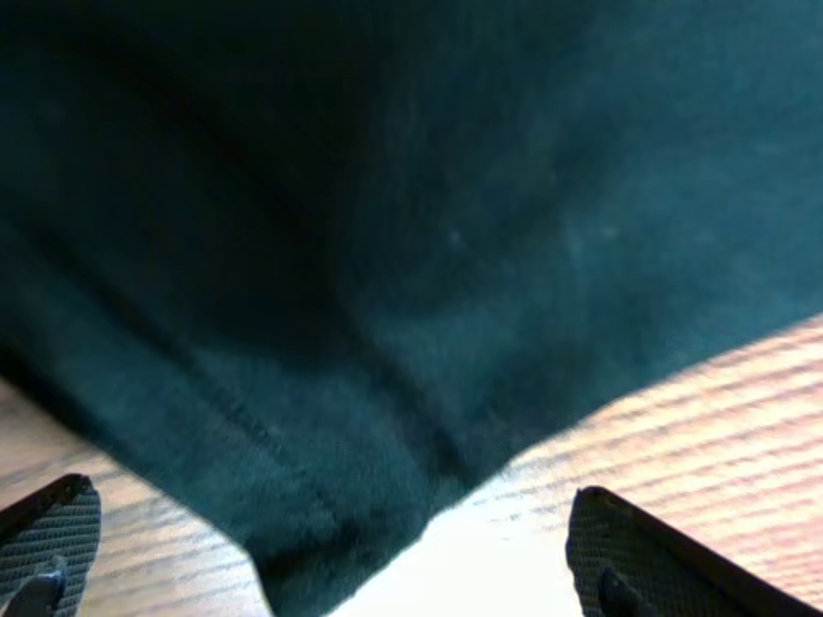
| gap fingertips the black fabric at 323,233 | 5 cm |
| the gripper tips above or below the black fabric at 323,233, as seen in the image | below |
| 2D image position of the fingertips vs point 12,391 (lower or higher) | lower |
